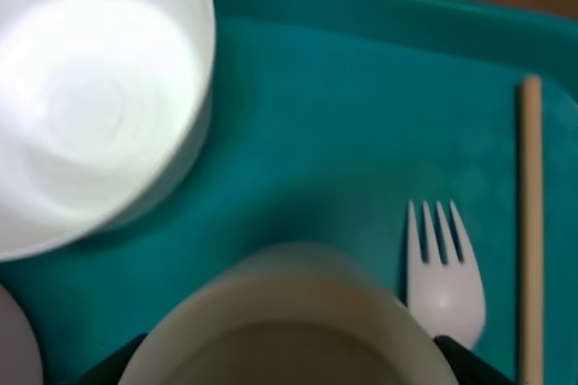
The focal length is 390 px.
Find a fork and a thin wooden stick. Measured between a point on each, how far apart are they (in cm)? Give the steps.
Fork: at (446, 298), depth ~ 12.7 cm
Thin wooden stick: at (531, 175), depth ~ 14.2 cm
Offset in the image plane ~ 5.6 cm
Depth offset = 14.2 - 12.7 = 1.5 cm
Straight-line distance = sqrt(offset in the image plane**2 + depth offset**2) = sqrt(5.6**2 + 1.5**2) = 5.8 cm
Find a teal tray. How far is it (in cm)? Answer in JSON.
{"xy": [363, 125], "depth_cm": 15.0}
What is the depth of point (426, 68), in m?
0.15
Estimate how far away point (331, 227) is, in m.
0.14
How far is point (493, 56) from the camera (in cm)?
15.1
